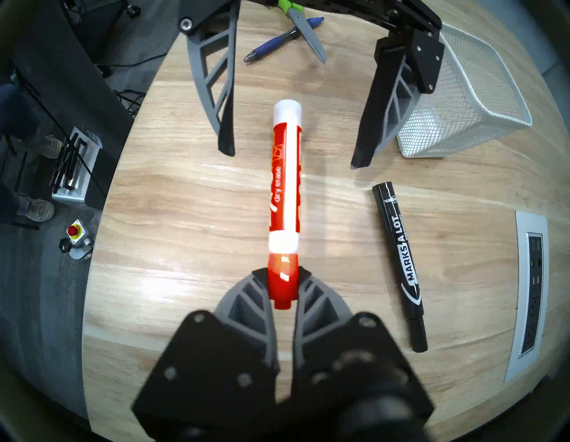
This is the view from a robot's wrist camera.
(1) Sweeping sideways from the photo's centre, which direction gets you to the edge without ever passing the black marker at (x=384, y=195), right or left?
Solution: left
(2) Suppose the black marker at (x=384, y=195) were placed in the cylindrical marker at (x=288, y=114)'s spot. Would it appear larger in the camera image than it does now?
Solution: yes
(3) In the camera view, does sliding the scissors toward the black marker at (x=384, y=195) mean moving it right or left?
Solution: right
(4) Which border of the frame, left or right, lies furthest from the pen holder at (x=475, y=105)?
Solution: left
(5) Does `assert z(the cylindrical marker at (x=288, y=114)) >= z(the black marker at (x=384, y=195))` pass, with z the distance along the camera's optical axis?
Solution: no
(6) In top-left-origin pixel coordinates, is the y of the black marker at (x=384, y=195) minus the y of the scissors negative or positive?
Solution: positive
